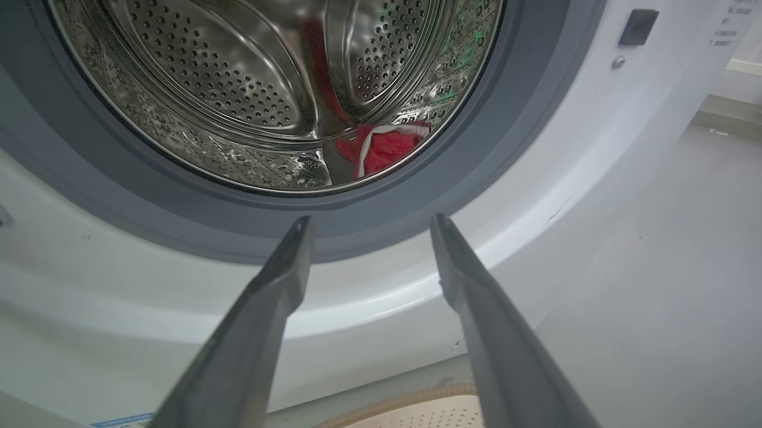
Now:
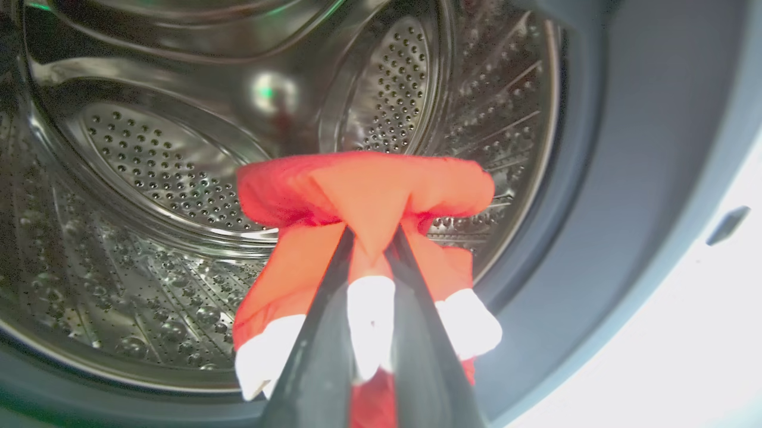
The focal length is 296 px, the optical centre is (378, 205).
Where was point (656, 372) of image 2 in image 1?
[584, 188]
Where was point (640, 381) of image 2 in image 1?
[571, 198]
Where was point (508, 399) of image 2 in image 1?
[448, 190]
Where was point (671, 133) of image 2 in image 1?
out of view
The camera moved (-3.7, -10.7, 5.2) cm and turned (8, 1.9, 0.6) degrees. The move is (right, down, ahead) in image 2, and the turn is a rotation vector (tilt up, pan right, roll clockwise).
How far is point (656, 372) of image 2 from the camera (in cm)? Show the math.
In image 1: (584, 188)
Lens distortion: too large to triangulate
Estimated depth ~ 21.1 cm
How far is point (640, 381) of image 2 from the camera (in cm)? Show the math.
In image 1: (571, 198)
Lens distortion: too large to triangulate
Estimated depth ~ 21.5 cm
